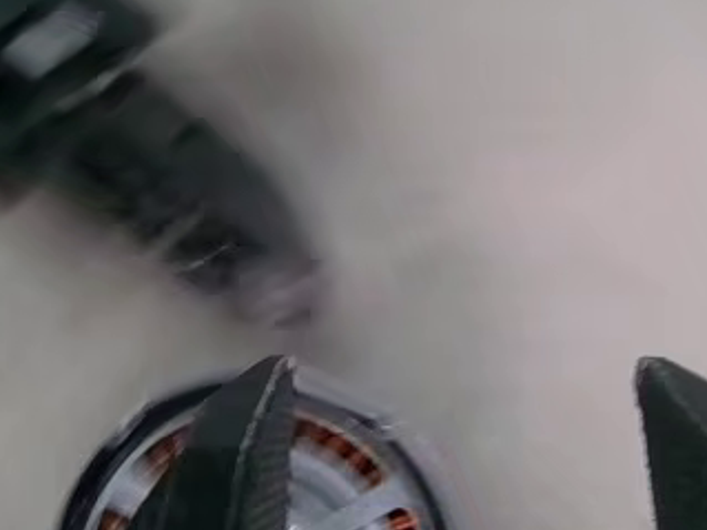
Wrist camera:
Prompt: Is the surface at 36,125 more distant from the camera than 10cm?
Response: Yes.

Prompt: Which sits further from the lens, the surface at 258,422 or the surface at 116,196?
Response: surface at 116,196

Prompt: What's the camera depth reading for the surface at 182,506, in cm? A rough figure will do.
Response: 8

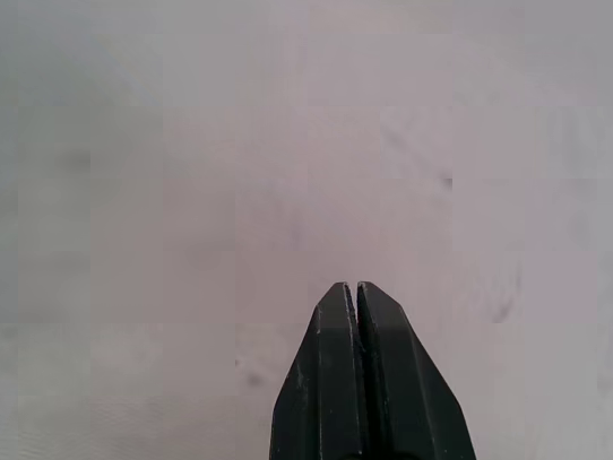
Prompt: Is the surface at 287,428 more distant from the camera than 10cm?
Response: No.

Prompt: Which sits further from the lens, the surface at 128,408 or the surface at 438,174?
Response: surface at 438,174

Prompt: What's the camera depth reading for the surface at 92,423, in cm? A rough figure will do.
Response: 10

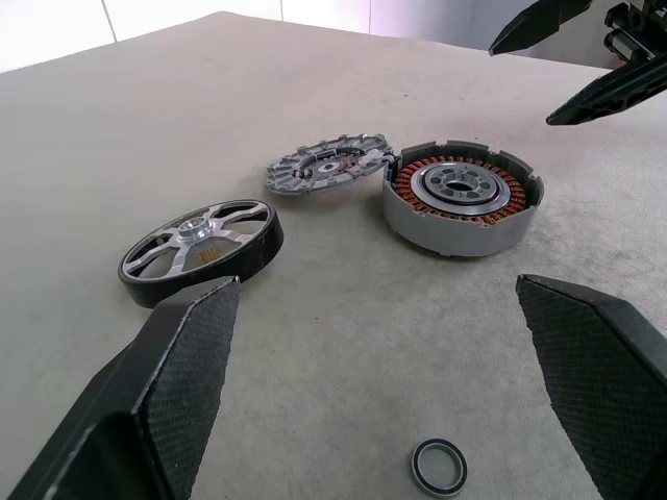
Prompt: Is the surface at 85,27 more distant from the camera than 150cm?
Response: No.

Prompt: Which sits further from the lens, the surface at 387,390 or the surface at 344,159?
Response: surface at 344,159

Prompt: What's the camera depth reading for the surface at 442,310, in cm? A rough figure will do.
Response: 20

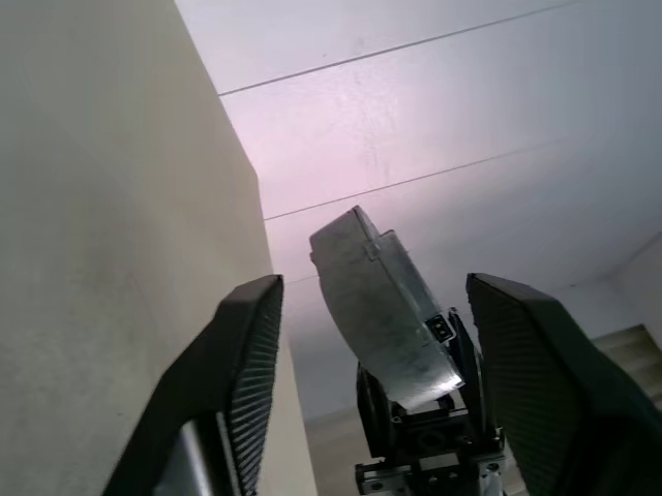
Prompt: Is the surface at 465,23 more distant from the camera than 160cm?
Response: No.

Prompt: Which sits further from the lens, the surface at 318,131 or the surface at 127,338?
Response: surface at 318,131

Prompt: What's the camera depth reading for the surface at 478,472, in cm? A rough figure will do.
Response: 19

